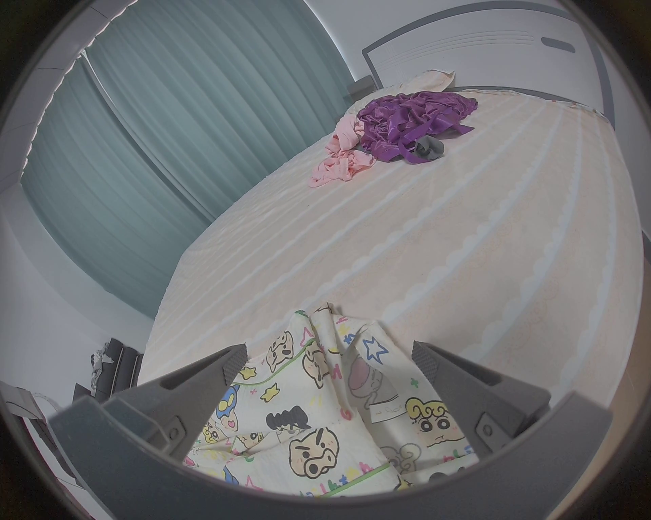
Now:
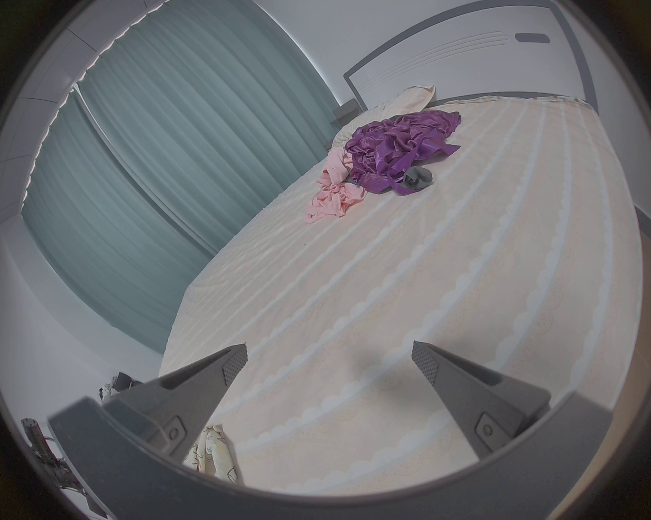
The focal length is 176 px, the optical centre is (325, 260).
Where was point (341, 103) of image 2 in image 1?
[356, 78]
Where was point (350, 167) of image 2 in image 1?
[361, 134]
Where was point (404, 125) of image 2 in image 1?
[420, 100]
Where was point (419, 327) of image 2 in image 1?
[423, 282]
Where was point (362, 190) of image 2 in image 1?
[371, 158]
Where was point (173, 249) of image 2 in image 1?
[172, 214]
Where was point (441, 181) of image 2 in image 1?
[453, 155]
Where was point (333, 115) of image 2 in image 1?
[347, 90]
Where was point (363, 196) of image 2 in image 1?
[371, 163]
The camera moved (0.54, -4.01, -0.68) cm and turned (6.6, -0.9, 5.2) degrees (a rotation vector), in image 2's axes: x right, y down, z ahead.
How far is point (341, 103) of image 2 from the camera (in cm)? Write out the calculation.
Match in image 1: (356, 78)
Lens distortion: too large to triangulate
Depth: about 128.6 cm
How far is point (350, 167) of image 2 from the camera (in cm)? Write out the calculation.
Match in image 1: (361, 134)
Lens distortion: too large to triangulate
Depth: about 45.5 cm
